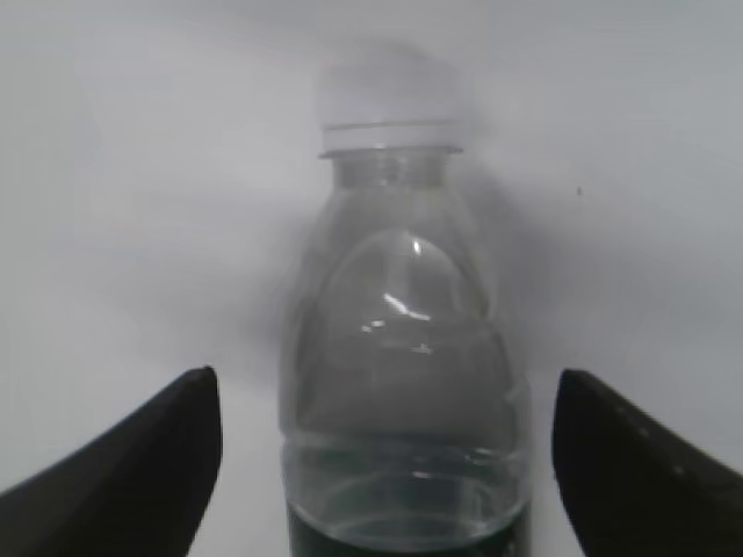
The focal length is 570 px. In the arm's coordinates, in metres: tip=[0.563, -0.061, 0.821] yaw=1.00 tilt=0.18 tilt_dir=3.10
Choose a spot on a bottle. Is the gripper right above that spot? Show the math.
Bottle: at (402, 384)
Going straight down, the gripper lands at: (392, 349)
Gap right in the picture ≈ 0.003 m
Gap up in the picture ≈ -0.010 m
Picture right, in the arm's axes = (cos(yaw), sin(yaw)) = (cos(1.00), sin(1.00)) = (0.540, 0.841)
Picture up, in the arm's axes = (-sin(yaw), cos(yaw)) = (-0.841, 0.540)
Move = gap right * picture right + gap up * picture up = 0.003 * (0.540, 0.841) + (-0.010) * (-0.841, 0.540) = (0.010, -0.003) m
Goal = tip + move = (0.563, -0.061) + (0.010, -0.003) = (0.573, -0.064) m
Distance to move = sqrt(0.010^2 + (-0.003)^2) = 0.010 m
Lined up (within 0.02 m)? 0.010 < 0.02, so yes
